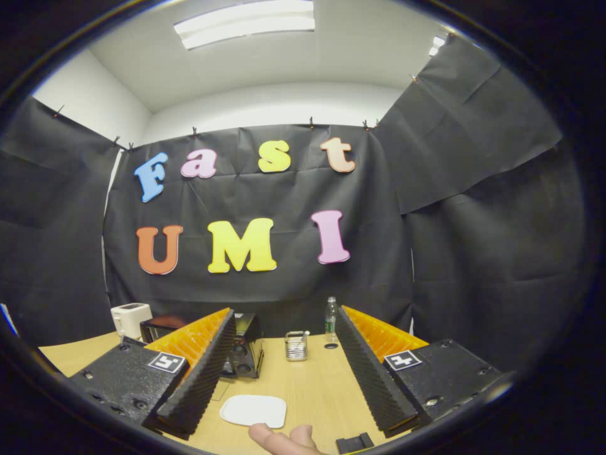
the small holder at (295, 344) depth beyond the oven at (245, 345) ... 157 millimeters
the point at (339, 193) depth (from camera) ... 1139 millimeters
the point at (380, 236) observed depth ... 1065 millimeters
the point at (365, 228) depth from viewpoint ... 1091 millimeters
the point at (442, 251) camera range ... 769 millimeters
